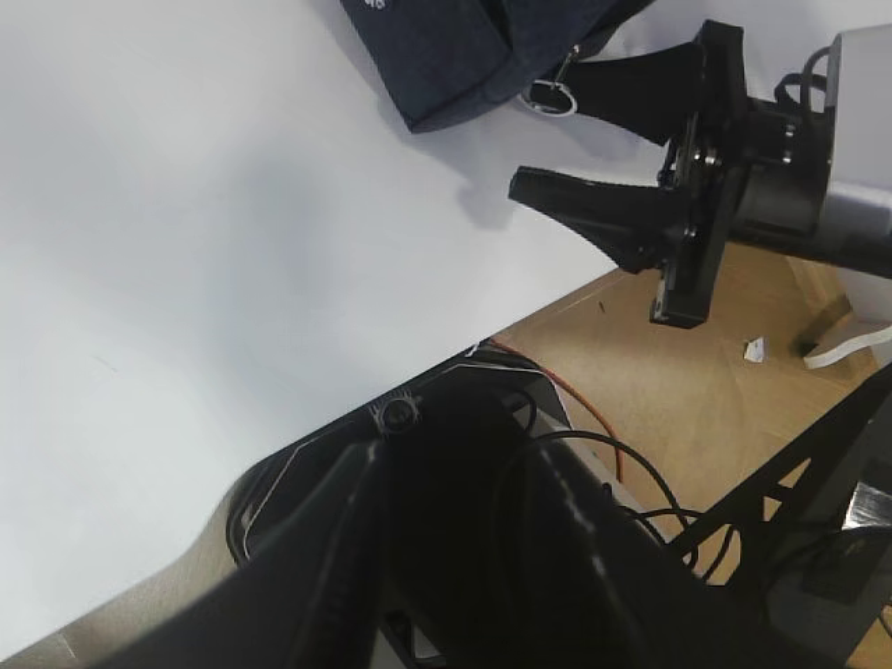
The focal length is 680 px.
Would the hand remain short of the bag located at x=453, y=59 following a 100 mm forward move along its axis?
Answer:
Yes.
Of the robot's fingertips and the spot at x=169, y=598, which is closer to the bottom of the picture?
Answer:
The spot at x=169, y=598.
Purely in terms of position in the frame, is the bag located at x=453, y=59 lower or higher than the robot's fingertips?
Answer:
Higher.
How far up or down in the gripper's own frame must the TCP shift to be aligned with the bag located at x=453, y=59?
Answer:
Up by 68 mm.
